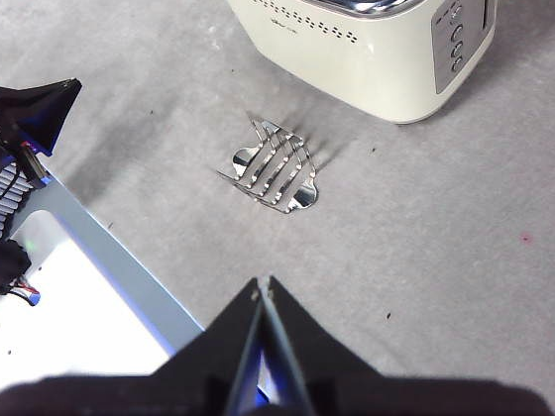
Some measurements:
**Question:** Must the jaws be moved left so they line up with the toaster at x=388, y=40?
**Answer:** No

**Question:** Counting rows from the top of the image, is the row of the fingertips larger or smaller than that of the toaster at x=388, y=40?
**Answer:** The row number is larger for the fingertips.

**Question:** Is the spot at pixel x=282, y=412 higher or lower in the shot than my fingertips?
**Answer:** The spot at pixel x=282, y=412 is lower in the shot.

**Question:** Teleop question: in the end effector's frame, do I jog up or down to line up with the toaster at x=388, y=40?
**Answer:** Move up.

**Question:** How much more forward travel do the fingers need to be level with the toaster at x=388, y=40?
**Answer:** 232mm more.

